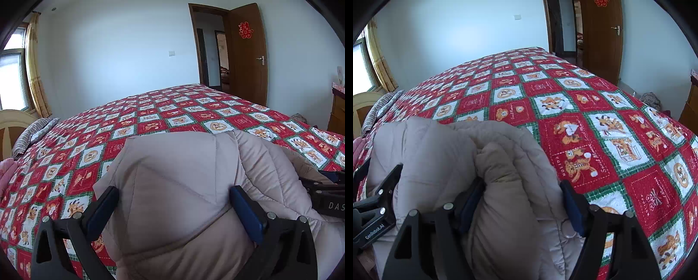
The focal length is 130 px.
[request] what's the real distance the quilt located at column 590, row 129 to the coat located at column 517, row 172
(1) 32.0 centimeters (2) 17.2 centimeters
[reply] 2
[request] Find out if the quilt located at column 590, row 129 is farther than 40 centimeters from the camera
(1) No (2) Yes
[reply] 1
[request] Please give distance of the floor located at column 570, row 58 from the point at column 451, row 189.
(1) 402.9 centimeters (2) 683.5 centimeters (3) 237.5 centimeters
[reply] 1
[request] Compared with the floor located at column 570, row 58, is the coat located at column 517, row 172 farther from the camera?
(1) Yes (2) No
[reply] 2
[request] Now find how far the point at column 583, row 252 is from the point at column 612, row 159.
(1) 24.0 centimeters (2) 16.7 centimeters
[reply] 2
